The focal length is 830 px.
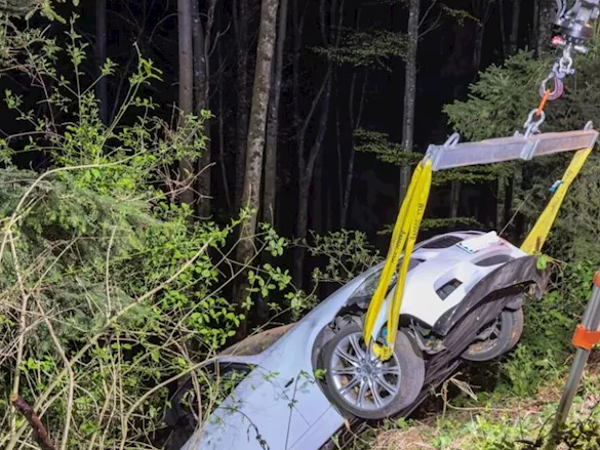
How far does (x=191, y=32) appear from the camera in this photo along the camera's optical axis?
11965 millimetres

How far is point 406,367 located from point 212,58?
15.6m

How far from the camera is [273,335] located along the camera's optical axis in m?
6.14

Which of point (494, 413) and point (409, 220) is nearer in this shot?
point (409, 220)

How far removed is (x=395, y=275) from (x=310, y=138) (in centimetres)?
1659

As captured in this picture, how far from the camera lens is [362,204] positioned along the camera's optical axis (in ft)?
68.0

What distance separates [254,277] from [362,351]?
83 centimetres

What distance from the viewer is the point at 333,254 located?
27.9 feet

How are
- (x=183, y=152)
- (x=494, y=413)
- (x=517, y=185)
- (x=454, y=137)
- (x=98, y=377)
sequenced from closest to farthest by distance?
1. (x=454, y=137)
2. (x=98, y=377)
3. (x=494, y=413)
4. (x=183, y=152)
5. (x=517, y=185)

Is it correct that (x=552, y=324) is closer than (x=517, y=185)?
Yes

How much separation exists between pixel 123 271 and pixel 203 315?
3.26ft

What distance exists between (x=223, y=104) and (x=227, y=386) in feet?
46.9

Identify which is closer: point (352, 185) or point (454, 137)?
point (454, 137)

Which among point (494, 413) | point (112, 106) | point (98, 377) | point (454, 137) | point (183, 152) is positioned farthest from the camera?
point (112, 106)

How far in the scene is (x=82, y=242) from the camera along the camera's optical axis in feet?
16.4

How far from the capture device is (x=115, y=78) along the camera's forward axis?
17465 millimetres

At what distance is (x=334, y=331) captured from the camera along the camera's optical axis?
199 inches

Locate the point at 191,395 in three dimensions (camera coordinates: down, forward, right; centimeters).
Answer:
(109, 529, -70)

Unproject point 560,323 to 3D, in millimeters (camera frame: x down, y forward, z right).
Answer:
(774, 6611, 2036)

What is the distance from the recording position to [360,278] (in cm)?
534

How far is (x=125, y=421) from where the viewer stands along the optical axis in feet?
10.5

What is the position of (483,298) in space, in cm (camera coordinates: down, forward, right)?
(42, 480, 104)

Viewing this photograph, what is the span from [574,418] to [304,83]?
16823 millimetres
